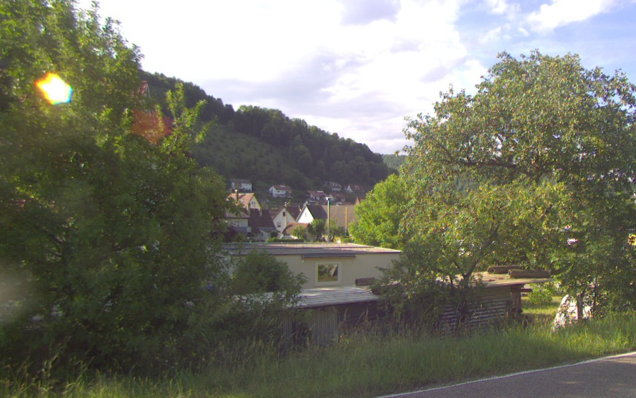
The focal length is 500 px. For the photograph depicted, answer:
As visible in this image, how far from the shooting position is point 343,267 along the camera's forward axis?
1908 centimetres

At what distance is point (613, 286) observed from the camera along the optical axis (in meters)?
10.1

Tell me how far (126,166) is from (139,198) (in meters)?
1.19

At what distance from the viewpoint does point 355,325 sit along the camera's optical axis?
7.92 meters

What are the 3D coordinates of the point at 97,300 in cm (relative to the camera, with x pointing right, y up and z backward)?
(-274, -125, -668)

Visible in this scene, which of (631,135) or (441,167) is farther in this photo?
(441,167)

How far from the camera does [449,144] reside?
43.4ft

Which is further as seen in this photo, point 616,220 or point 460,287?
point 616,220

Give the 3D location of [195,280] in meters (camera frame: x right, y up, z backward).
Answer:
(-1.59, -1.05, -6.81)

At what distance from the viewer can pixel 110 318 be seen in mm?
5955

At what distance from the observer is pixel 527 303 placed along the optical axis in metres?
19.3

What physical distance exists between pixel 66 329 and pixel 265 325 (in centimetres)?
267

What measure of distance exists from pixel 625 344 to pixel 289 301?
16.5 ft

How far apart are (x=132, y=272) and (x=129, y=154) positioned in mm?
1608

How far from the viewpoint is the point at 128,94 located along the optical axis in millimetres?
6379

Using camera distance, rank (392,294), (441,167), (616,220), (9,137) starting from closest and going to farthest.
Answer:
1. (9,137)
2. (392,294)
3. (616,220)
4. (441,167)

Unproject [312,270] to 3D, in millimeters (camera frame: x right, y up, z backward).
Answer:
(-164, -2566, -18616)

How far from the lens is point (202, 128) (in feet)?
26.2

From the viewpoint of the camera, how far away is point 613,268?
1054 cm

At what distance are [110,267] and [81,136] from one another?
1597 mm

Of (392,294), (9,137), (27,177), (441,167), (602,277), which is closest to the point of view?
(9,137)

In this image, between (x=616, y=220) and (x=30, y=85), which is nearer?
(x=30, y=85)

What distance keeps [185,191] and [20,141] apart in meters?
2.02
